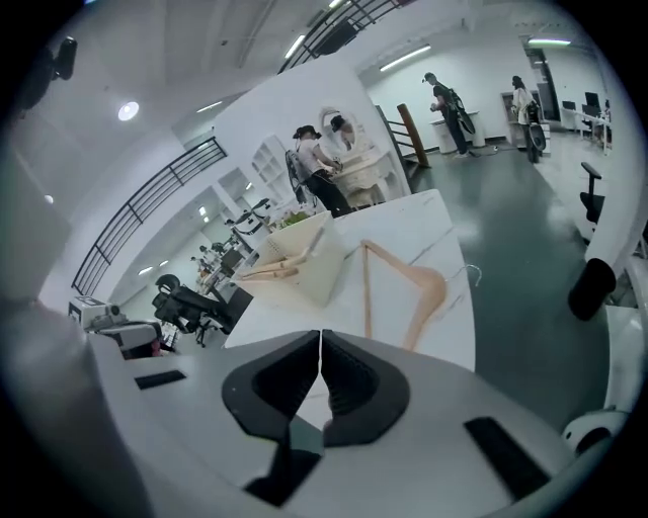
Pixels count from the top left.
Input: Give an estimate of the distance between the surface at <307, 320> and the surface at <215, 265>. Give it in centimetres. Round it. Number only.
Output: 470
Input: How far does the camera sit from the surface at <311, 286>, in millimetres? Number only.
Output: 332
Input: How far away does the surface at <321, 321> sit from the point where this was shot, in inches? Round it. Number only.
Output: 14
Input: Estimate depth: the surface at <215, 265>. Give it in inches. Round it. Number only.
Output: 153
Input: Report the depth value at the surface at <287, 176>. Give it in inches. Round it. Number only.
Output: 106
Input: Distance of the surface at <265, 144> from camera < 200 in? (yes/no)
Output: yes
